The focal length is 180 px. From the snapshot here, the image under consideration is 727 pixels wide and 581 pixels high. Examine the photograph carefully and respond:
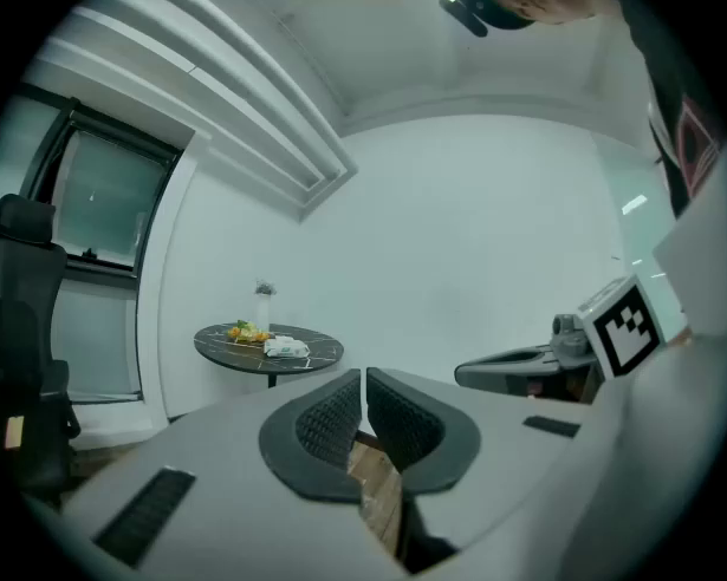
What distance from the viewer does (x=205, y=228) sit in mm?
824

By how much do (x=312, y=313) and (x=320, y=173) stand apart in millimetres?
1191

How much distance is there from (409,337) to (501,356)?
0.896 m

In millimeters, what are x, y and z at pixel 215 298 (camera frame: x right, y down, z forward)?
(-935, 52, 943)

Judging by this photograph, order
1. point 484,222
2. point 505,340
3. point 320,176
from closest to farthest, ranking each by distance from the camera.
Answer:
point 505,340 < point 484,222 < point 320,176

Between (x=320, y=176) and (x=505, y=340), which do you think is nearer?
(x=505, y=340)

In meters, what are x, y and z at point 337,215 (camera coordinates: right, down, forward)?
(-0.205, -0.591, 1.326)

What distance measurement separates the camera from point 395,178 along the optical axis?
44.59 inches

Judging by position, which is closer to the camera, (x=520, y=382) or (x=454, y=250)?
(x=520, y=382)

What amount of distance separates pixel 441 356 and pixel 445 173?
3.755ft

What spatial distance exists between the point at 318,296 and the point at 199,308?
2.638 ft

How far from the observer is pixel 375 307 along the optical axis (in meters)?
1.115

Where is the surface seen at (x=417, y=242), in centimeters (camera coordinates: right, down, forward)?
(32.9, -29.0, 103.1)

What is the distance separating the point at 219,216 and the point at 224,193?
0.160 m

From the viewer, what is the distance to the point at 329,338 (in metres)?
1.164

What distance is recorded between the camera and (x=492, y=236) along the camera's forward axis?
84.1 centimetres

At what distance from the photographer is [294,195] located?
1.417m

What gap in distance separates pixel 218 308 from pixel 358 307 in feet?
3.033

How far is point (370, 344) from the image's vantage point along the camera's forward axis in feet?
3.616

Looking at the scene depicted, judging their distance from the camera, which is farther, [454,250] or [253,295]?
[253,295]

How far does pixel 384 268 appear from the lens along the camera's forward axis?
111.1 centimetres

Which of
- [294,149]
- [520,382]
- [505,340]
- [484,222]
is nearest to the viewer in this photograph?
[520,382]

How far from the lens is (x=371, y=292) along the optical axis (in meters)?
1.137
